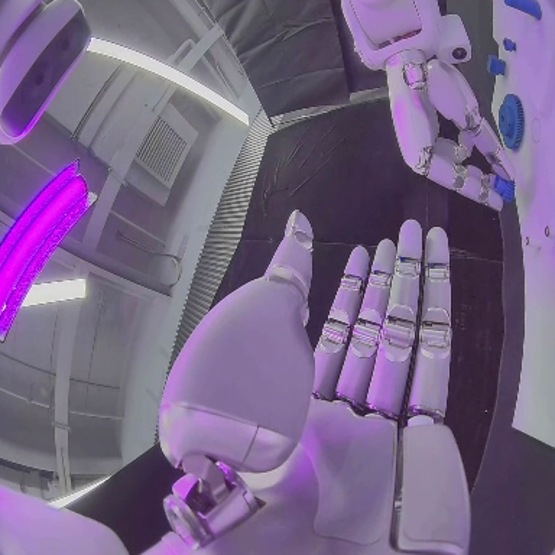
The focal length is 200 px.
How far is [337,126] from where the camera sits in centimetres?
104.2

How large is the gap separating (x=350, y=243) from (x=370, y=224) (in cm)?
10.8

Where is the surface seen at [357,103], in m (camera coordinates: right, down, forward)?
(0.488, -0.892, 1.006)

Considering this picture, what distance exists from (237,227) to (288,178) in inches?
17.28

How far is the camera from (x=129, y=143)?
1.464 metres

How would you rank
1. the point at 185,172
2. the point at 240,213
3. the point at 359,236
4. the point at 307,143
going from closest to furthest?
1. the point at 359,236
2. the point at 307,143
3. the point at 240,213
4. the point at 185,172

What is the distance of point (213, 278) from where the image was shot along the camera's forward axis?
4.452ft

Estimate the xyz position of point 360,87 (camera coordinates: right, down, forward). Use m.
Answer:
(0.524, -1.014, 1.005)

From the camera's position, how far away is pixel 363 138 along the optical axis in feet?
2.951

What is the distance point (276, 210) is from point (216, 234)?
614mm

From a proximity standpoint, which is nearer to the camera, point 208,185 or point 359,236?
point 359,236

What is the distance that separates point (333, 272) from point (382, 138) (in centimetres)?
63.3

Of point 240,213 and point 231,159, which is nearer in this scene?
point 240,213

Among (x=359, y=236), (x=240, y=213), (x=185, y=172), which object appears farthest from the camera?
(x=185, y=172)

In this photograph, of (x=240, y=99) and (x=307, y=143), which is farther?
(x=240, y=99)

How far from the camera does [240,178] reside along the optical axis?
153.8cm

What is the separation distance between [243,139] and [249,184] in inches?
25.63

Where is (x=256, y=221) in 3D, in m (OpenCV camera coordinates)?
(-0.133, -0.279, 1.217)

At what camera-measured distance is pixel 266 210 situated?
3.905 ft

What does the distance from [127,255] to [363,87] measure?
94.56 inches

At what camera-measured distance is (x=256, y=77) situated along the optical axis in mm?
1093

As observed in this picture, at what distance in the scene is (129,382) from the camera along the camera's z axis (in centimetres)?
165.7

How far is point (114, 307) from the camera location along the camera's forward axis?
156.9cm
